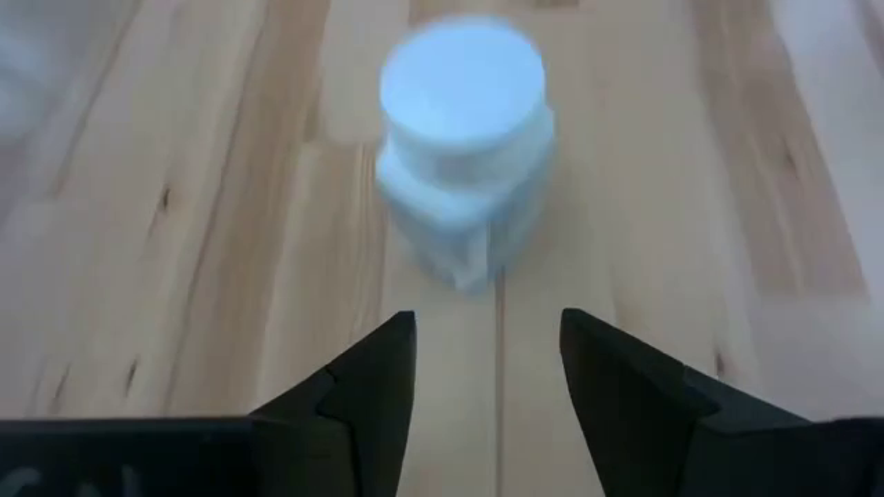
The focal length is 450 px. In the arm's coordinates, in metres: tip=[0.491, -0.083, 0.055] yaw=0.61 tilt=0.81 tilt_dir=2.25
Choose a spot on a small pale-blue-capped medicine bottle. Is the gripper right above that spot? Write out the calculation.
Small pale-blue-capped medicine bottle: at (464, 153)
Going straight down, the gripper lands at: (486, 374)
Error right in the image: about -0.005 m
Error up in the image: about 0.033 m
Image right, in the arm's axes = (cos(yaw), sin(yaw)) = (cos(0.61), sin(0.61)) = (0.820, 0.573)
Image up, in the arm's axes = (-sin(yaw), cos(yaw)) = (-0.573, 0.820)
Move = error right * image right + error up * image up = -0.005 * (0.820, 0.573) + 0.033 * (-0.573, 0.820) = (-0.023, 0.024) m
Goal = tip + move = (0.491, -0.083) + (-0.023, 0.024) = (0.468, -0.059) m
Distance to move = sqrt((-0.023)^2 + 0.024^2) = 0.033 m
Lined up (within 0.02 m)? 0.033 >= 0.02, so no
